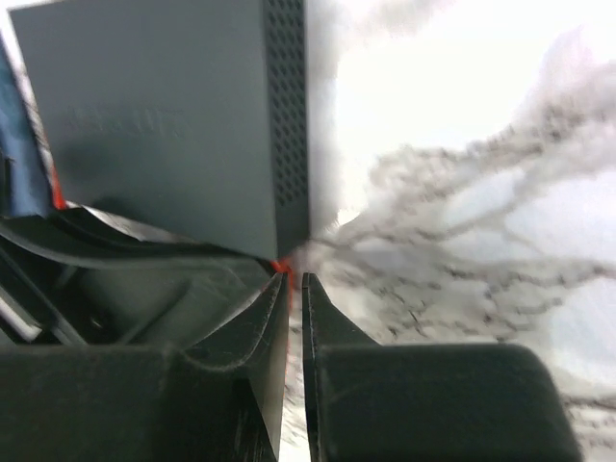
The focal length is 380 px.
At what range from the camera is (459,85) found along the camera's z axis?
0.11 m

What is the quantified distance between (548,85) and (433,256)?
64 millimetres

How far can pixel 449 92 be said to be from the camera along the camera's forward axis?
11.5 cm

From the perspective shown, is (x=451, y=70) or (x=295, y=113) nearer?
(x=451, y=70)

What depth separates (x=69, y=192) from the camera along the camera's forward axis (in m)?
0.21

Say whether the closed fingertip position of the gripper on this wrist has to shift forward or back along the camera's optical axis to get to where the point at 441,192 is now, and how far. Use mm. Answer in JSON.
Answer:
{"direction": "back", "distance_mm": 21}

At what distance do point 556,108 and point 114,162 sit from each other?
17.9 cm

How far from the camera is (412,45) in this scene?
0.12 meters

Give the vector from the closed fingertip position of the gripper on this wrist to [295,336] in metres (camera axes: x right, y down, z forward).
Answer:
(-0.001, 0.033, 0.044)

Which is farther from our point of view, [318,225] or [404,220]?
[318,225]

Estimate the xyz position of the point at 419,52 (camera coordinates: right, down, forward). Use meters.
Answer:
(0.034, -0.056, 0.116)

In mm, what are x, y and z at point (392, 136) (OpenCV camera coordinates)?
(28, -33, 130)

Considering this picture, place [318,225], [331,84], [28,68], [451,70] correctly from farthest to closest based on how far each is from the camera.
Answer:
1. [28,68]
2. [318,225]
3. [331,84]
4. [451,70]

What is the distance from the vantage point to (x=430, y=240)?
0.446ft

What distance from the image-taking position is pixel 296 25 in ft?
0.41

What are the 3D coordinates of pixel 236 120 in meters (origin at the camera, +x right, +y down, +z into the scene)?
(-0.026, -0.039, 0.131)

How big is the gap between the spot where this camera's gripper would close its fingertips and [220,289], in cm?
3.5

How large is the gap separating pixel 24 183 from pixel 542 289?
32.2 centimetres

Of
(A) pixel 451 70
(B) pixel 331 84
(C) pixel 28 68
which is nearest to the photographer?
(A) pixel 451 70

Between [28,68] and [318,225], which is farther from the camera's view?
[28,68]

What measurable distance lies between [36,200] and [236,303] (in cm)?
20.4

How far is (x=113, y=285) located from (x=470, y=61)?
0.17 metres

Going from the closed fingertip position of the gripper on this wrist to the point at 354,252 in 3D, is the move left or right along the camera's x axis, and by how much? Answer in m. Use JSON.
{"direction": "right", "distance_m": 0.024}

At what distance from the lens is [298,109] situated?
137mm

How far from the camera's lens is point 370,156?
0.449 ft

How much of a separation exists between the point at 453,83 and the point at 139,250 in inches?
5.78

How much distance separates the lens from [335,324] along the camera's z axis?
0.09 meters
